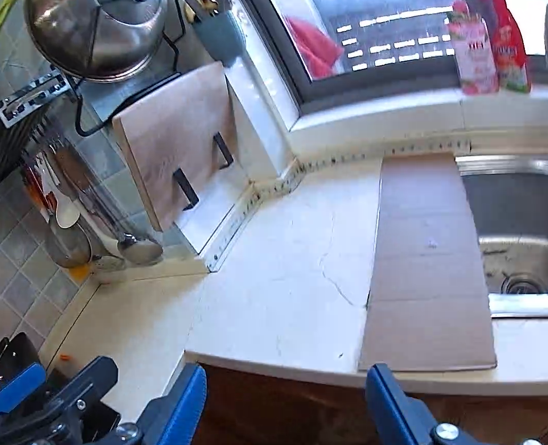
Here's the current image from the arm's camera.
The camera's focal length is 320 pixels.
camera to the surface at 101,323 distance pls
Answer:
Approx. 707 millimeters
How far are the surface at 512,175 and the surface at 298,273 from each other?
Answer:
Approx. 503 millimeters
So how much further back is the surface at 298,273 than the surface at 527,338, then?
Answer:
Approx. 267 millimeters
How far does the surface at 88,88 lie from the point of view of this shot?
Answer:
Approx. 445 millimeters
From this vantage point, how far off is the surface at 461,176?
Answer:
Approx. 586 millimeters
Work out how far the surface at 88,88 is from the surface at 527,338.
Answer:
Approx. 737 millimeters
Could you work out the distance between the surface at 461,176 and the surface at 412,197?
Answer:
Approx. 163 millimeters
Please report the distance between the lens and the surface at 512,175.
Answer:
Approx. 524 millimeters
